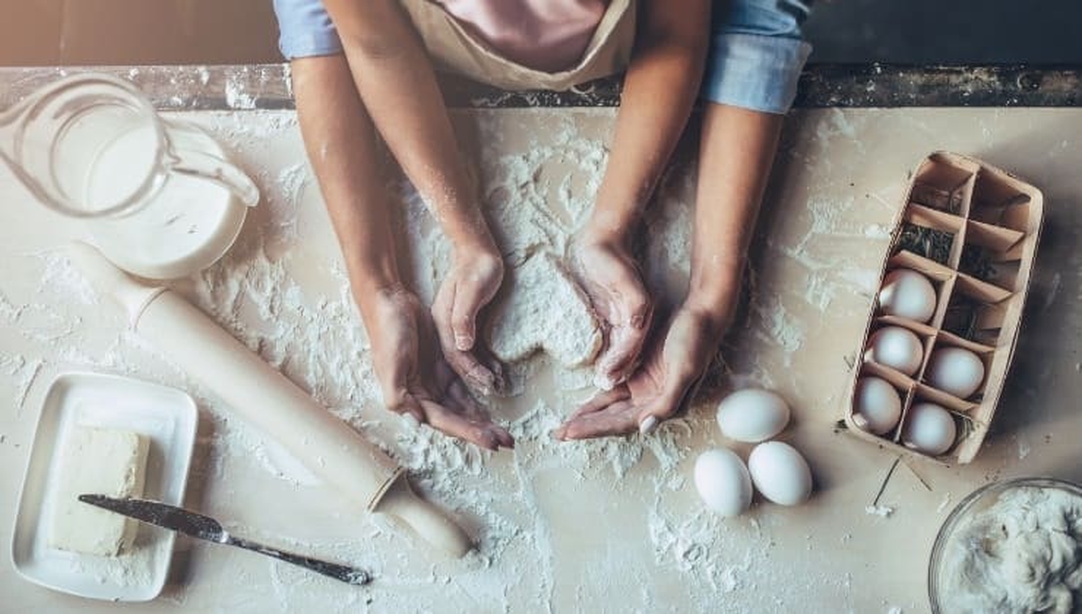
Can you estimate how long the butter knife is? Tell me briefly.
Roughly 22.6 centimetres.
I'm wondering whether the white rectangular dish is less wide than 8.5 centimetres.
No.
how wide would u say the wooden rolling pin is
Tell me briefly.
The wooden rolling pin: about 4.3 centimetres.
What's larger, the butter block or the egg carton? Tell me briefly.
The egg carton, by longest dimension.
